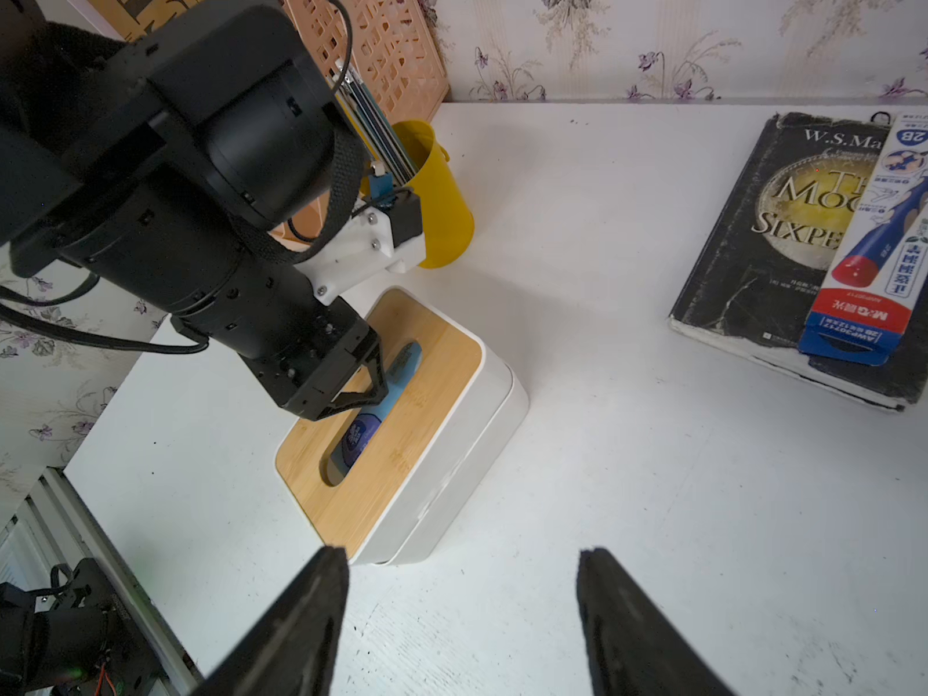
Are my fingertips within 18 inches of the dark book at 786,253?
Yes.
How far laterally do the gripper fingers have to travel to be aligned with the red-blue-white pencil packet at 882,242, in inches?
11.8 inches to the right.
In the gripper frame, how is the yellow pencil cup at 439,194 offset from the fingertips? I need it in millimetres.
In the end effector's own frame, reaching the yellow pencil cup at 439,194 takes a move of 18 millimetres to the left, 39 millimetres up and 361 millimetres forward.
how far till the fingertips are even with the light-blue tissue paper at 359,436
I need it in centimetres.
16.8 centimetres in the pointing direction.
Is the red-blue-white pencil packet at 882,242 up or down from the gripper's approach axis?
You'd move up.
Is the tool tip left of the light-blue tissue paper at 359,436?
No.
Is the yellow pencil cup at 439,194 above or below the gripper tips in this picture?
The yellow pencil cup at 439,194 appears above the gripper tips in the picture.
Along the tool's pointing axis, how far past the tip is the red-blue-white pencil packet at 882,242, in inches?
8.5 inches forward.
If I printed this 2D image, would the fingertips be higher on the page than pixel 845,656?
Yes.
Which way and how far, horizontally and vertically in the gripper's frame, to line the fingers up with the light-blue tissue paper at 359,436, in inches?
Move 2.8 inches to the left and 3.8 inches down.
